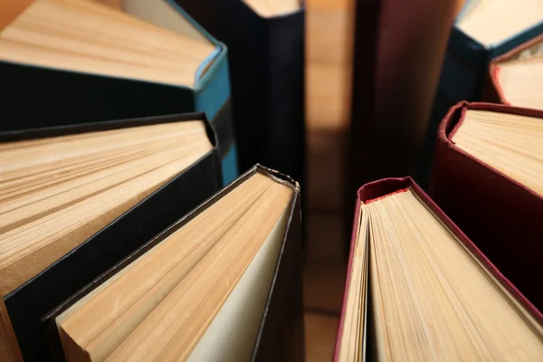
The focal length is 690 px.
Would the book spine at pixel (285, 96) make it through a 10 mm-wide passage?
No.
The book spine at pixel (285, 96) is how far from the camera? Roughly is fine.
530 mm.
